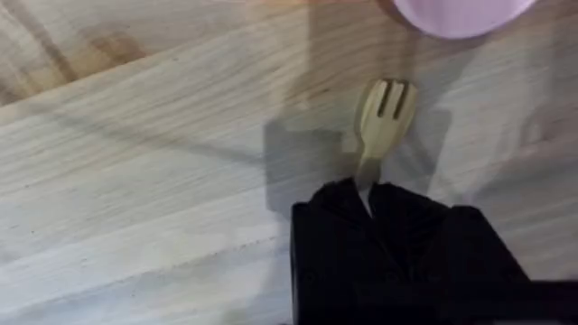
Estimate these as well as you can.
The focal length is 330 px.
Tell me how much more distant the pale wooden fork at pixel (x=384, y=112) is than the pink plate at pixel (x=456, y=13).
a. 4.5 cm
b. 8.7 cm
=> a
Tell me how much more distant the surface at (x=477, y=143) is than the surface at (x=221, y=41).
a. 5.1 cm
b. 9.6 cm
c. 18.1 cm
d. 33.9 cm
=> a
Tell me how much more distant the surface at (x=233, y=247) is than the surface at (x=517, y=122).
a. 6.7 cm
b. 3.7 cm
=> b
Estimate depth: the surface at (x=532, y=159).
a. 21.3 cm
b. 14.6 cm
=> a
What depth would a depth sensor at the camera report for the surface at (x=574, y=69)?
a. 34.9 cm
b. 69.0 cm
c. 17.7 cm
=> c
